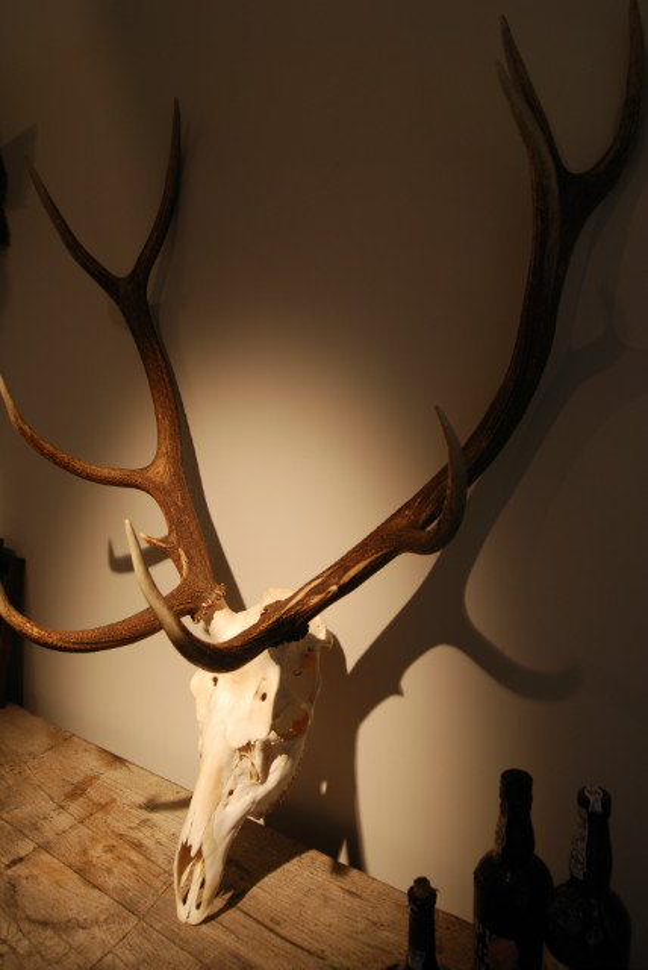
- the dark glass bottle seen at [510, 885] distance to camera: 0.723 metres.
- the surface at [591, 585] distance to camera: 0.804 metres.
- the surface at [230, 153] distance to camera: 1.063 metres.
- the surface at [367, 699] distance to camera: 0.981 metres.
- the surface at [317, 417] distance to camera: 0.995 metres.
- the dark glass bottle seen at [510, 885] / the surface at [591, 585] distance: 0.320 metres.
